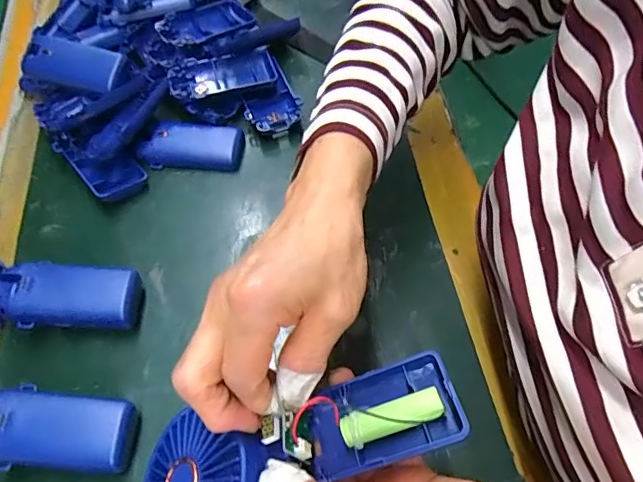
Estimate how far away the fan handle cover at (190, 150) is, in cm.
42.1
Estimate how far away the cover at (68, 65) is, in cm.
43.2
